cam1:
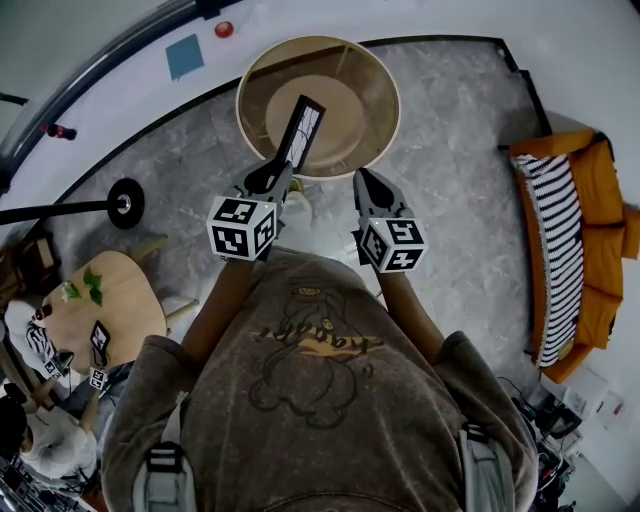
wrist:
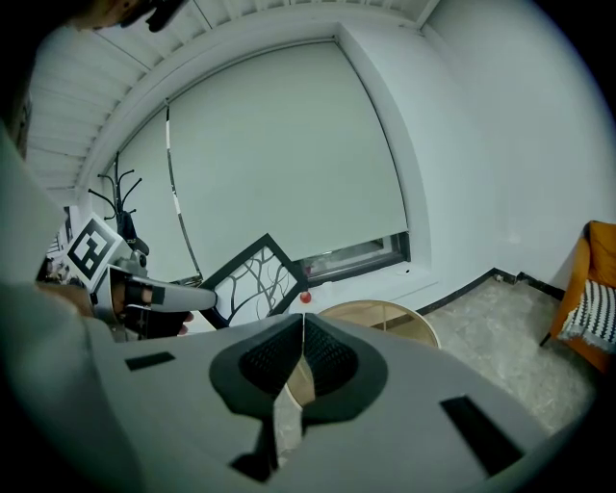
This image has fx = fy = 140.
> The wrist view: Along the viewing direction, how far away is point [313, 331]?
approximately 8.6 centimetres
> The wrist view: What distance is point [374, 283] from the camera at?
approximately 94.2 centimetres
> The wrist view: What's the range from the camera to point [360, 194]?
approximately 90.8 centimetres
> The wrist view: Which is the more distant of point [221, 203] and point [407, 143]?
point [221, 203]
